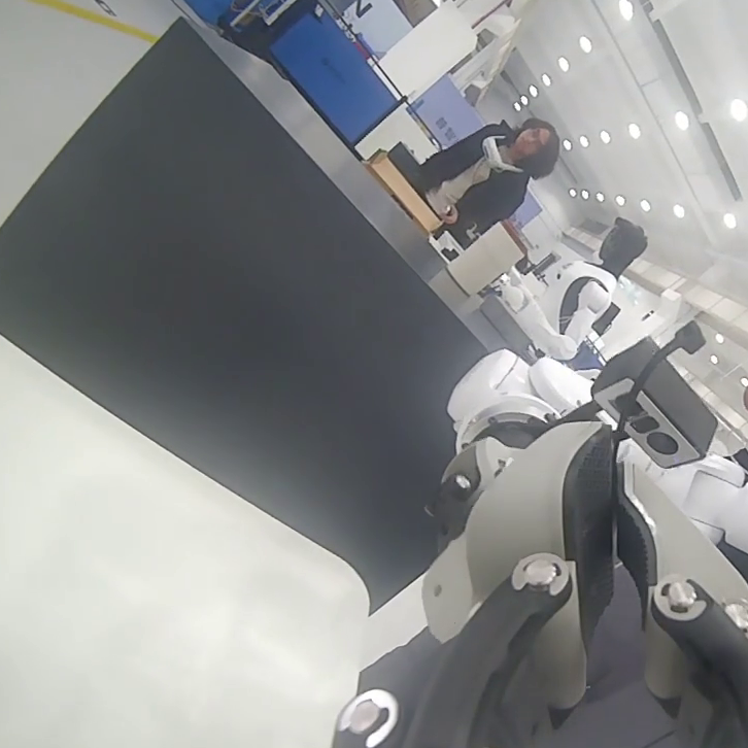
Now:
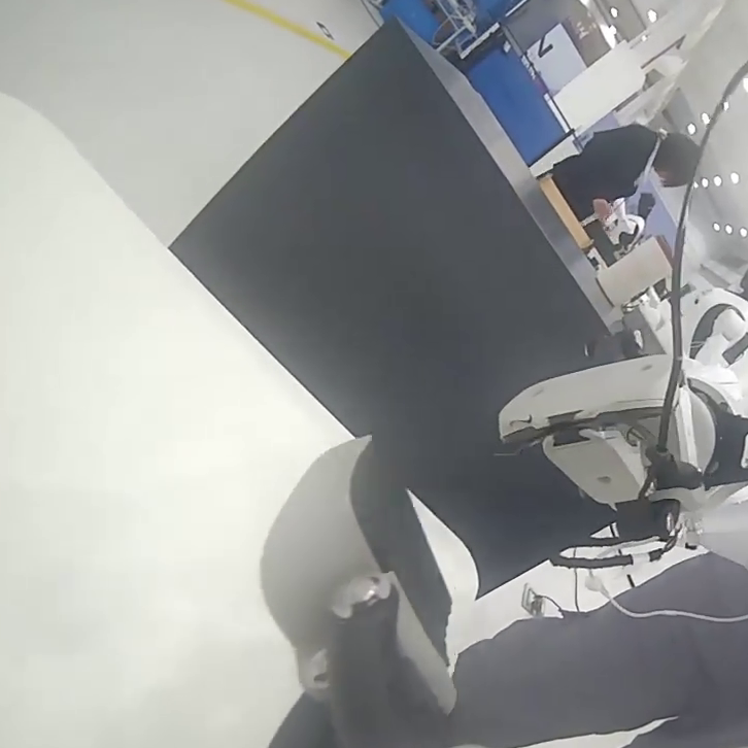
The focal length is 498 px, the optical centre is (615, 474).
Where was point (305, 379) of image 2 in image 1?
[131, 412]
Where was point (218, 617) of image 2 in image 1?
[83, 689]
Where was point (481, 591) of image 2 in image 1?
[375, 605]
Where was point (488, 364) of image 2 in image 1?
[340, 370]
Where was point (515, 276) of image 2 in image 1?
[353, 277]
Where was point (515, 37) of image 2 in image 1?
out of view
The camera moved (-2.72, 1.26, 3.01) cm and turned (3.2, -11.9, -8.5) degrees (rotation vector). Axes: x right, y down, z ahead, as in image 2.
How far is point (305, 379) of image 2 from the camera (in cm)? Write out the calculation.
Match in image 1: (131, 412)
Lens distortion: too large to triangulate
Estimated depth: about 74.7 cm
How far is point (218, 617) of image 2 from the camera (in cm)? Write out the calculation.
Match in image 1: (83, 689)
Lens distortion: too large to triangulate
Estimated depth: about 30.9 cm
